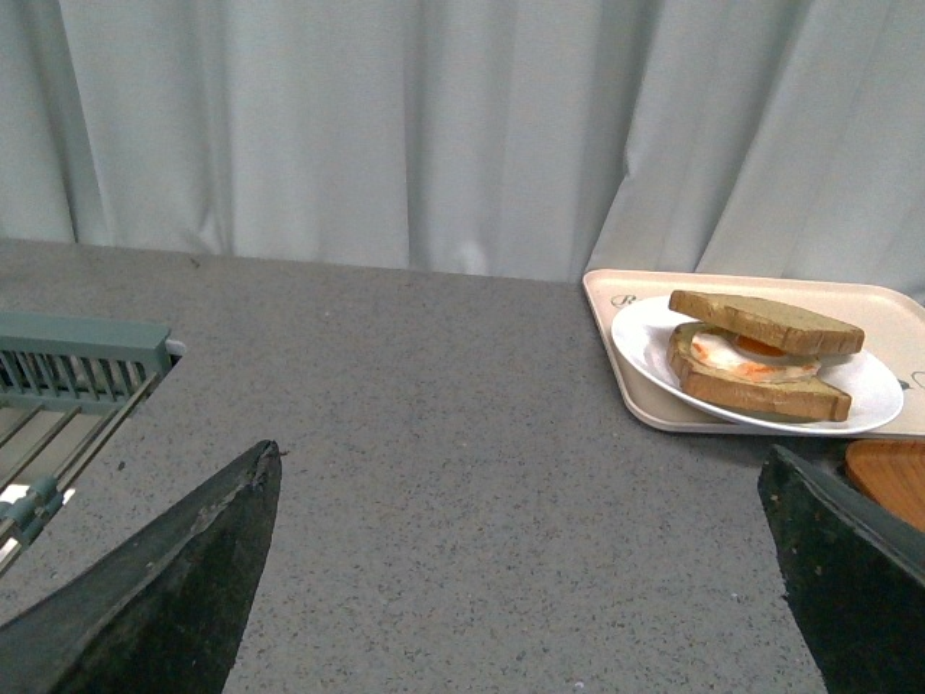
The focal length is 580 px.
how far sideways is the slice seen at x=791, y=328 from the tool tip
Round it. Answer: right: 24 centimeters
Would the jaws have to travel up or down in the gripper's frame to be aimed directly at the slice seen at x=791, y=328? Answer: down
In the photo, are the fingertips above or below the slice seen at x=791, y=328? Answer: below
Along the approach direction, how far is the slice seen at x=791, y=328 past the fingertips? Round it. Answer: 31 centimeters
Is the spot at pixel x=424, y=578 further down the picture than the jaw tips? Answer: yes
